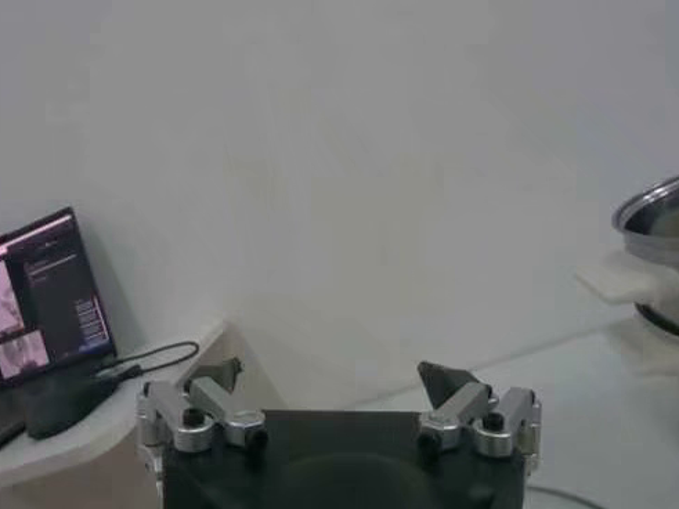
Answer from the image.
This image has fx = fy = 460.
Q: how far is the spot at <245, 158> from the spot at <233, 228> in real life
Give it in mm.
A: 110 millimeters
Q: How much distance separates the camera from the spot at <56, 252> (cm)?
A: 70.8 centimeters
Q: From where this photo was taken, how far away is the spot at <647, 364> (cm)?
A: 34.8 centimeters
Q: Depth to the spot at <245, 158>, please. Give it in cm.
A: 68.3 centimeters
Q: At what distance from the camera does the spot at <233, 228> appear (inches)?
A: 27.7 inches
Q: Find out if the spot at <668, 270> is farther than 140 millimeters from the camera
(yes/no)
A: yes
